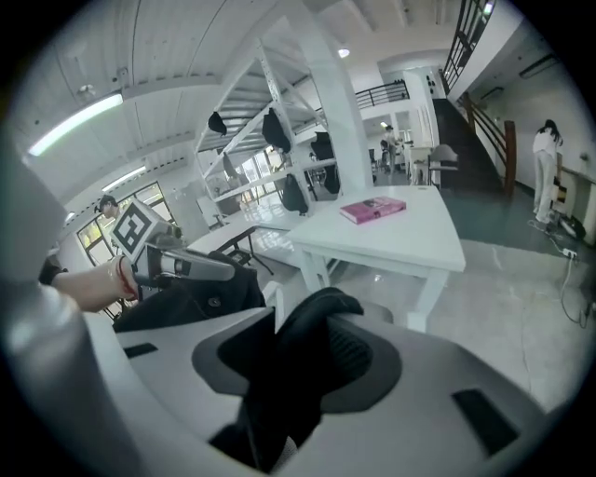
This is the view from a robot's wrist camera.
1. Quick one: point <277, 246> or point <359, 133>, which is farther out from the camera?
A) point <359, 133> B) point <277, 246>
B
2. Report the depth value at point <297, 252>.
A) 61.0 centimetres B) 128.6 centimetres C) 28.9 centimetres
A
3. What distance separates point <406, 291> from the camera?
A) 157.5 centimetres B) 94.9 centimetres
B
4. Give the depth of point <296, 117> relative to the camera.
A) 91.0 centimetres B) 62.2 centimetres
A
5. Work out how far point <371, 118> is from the camera's viewpoint.
A) 680.1 centimetres B) 459.9 centimetres
B
6. How far away does point <186, 196> sit from the point where this was shot?
A) 374.5 centimetres B) 1040.0 centimetres C) 624.1 centimetres D) 1733.0 centimetres
A
